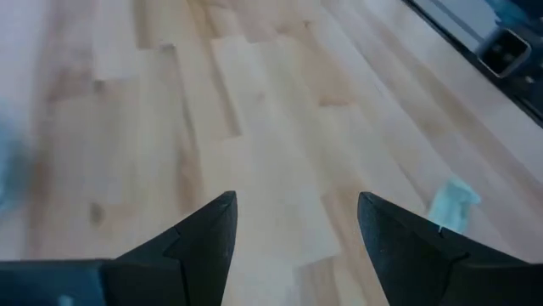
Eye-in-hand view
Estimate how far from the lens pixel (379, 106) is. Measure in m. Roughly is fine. 0.30
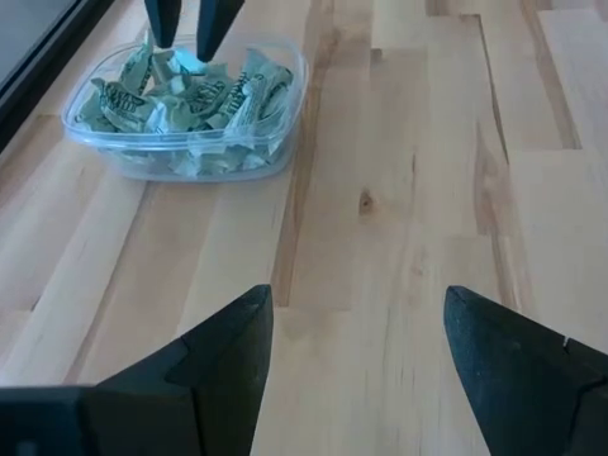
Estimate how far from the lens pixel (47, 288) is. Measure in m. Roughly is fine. 0.24
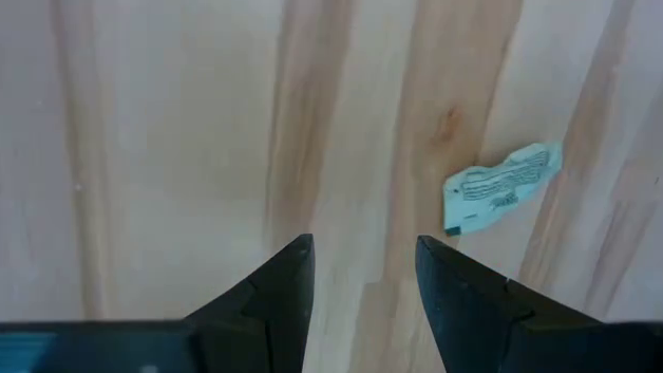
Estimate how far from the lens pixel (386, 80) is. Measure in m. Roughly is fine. 0.12
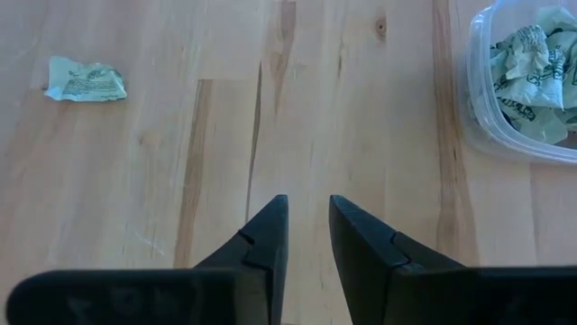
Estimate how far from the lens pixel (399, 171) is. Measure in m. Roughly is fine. 0.19
